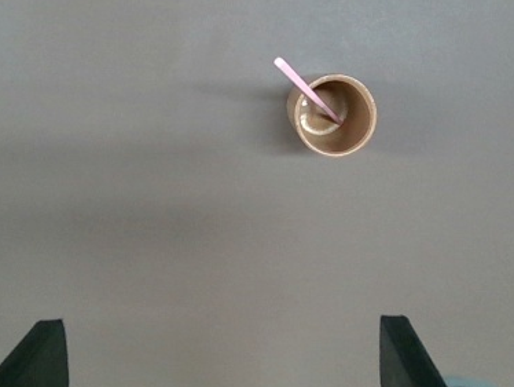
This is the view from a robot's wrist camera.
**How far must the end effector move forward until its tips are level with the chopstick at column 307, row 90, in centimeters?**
around 37.5 centimeters

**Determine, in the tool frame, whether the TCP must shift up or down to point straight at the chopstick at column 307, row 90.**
up

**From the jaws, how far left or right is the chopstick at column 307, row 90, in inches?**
right: 2.4 inches

